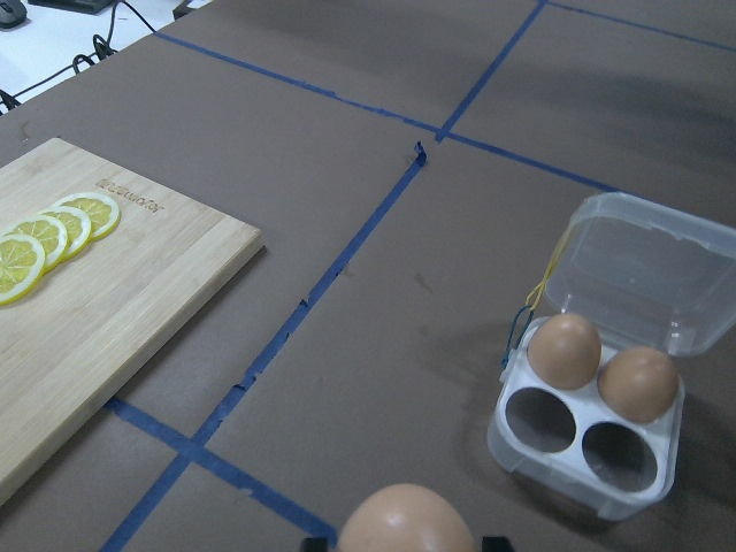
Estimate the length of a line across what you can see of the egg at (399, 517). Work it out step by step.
Actual size ≈ 3.3 cm
Endpoints: (349, 517), (461, 517)
Size in pixels = 461 - 349 = 112 px
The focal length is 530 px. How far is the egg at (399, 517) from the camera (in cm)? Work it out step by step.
Depth = focal length · actual size / size in pixels = 530 · 3.3 / 112 = 15.6 cm
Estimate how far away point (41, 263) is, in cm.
38.8
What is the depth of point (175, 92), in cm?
59.5
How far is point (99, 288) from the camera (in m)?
0.386
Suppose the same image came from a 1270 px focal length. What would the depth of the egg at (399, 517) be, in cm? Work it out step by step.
Depth = focal length · actual size / size in pixels = 1270 · 3.3 / 112 = 37.4 cm
